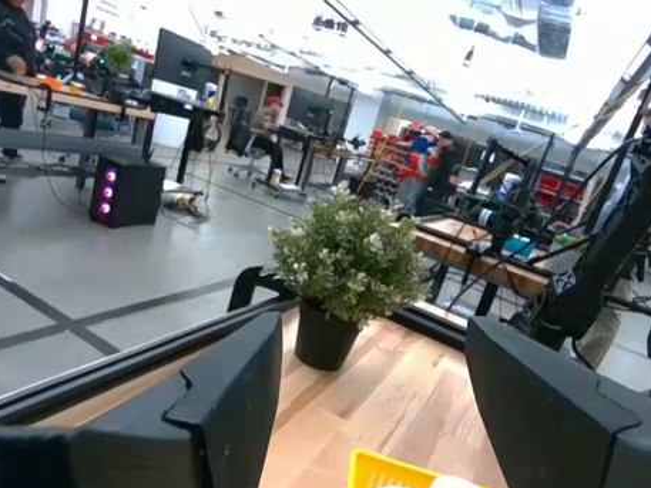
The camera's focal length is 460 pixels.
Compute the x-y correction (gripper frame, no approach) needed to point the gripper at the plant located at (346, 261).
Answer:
left 0.4 cm and down 11.6 cm
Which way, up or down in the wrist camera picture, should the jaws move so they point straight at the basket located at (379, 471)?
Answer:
down
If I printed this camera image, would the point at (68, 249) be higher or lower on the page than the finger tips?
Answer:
higher
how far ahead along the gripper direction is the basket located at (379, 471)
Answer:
approximately 16.9 cm
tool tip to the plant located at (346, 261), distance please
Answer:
approximately 39.2 cm
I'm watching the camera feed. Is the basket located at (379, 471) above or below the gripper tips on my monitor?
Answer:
below
